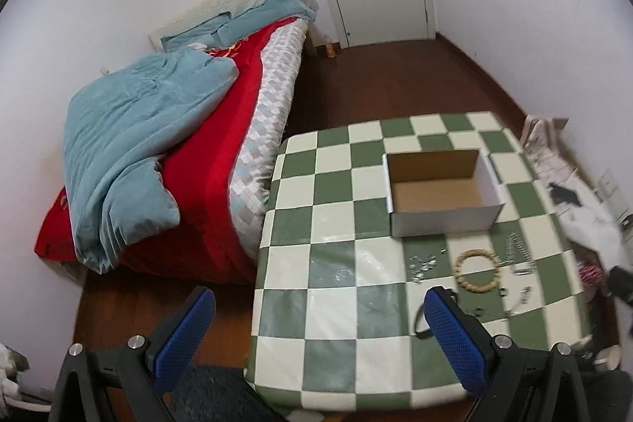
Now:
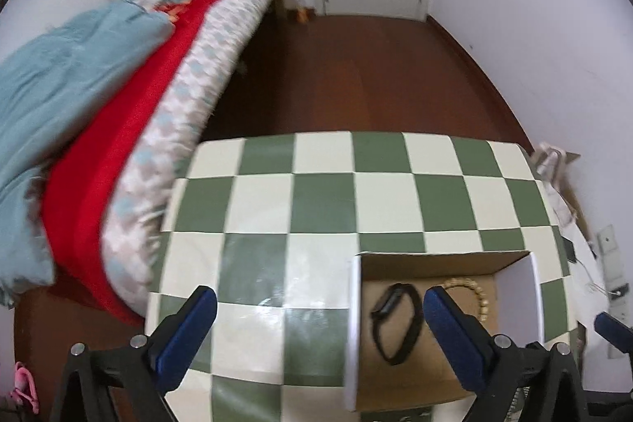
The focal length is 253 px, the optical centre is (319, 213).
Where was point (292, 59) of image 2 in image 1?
[329, 89]
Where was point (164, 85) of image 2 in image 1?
[252, 107]
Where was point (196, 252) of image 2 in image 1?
[298, 186]
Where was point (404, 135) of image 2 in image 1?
[411, 117]
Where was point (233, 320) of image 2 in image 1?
[325, 212]
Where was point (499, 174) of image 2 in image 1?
[473, 129]
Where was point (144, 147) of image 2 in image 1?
[249, 141]
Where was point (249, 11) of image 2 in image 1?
[292, 53]
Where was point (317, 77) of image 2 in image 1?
[352, 101]
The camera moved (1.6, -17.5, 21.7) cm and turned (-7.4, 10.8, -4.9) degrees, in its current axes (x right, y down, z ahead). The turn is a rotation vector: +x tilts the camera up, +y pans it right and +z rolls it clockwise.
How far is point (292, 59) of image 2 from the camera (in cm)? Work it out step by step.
Same point in image 1: (329, 89)
Lens distortion: too large to triangulate
Depth by eye: about 124.1 cm
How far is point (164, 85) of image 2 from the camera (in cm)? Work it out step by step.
Same point in image 1: (252, 107)
Lens distortion: too large to triangulate
Depth by eye: about 40.0 cm
